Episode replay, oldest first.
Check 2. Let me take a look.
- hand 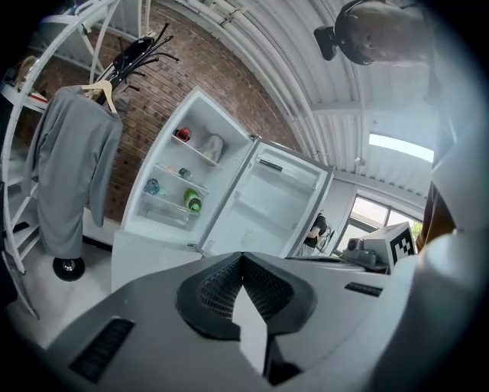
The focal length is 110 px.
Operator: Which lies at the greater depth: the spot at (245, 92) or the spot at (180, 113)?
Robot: the spot at (245, 92)
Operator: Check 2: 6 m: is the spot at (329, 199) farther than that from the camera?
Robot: no
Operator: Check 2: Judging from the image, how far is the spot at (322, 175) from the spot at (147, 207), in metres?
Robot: 1.048 m
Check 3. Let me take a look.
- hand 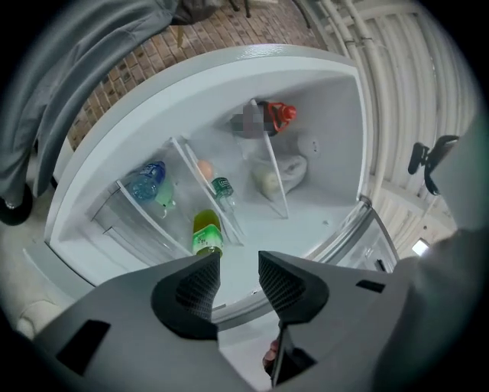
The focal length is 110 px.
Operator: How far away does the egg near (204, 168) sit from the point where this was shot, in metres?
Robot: 0.278 m
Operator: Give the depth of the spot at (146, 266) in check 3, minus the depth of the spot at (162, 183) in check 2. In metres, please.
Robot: -0.565 m
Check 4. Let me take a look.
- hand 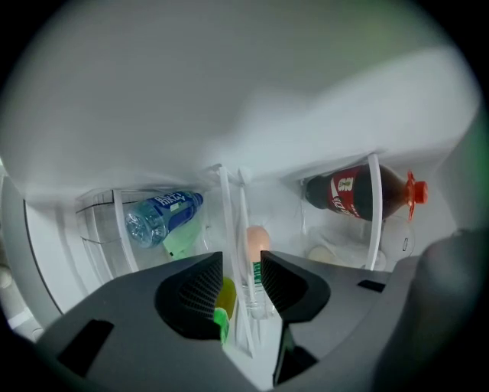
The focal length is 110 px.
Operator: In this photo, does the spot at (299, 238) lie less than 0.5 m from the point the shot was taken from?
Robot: yes
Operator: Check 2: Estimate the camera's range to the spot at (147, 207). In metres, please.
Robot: 0.612 m
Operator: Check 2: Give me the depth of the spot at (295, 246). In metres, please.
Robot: 0.534 m
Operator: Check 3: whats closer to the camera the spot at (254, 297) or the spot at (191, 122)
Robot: the spot at (191, 122)
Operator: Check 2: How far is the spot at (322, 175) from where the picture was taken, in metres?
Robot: 0.543 m
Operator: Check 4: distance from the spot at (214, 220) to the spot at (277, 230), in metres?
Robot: 0.227 m
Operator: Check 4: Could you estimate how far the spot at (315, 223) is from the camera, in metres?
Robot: 0.375 m
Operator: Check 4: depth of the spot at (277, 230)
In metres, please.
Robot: 0.387 m
